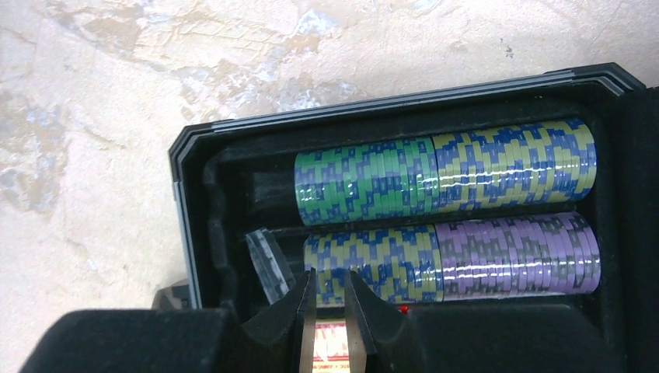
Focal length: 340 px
1. If you measured from the camera, how much farther would point column 266, row 134 be than point column 524, row 88? Give it in inches.
1.3 inches
2. Which object, point column 425, row 120 or point column 57, row 113, has more distance to the camera?
Point column 57, row 113
3. Depth reading at point column 517, row 127? Give it in inches.
6.2 inches
4. How far back from the lens is point column 387, row 103? Give it in inches.
5.9 inches
5. What is the distance between the camera and point column 190, row 228? Give it in inches.
6.8 inches
6. Can you measure point column 524, row 88 to point column 266, row 134? Give it in inches.
4.8 inches
